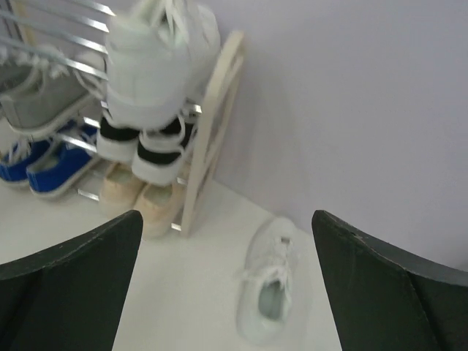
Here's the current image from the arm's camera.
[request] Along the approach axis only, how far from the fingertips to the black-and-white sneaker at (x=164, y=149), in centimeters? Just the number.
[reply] 23.6
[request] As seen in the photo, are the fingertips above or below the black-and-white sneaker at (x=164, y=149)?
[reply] below
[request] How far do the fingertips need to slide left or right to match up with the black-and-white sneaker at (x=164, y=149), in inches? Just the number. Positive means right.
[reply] -4.0
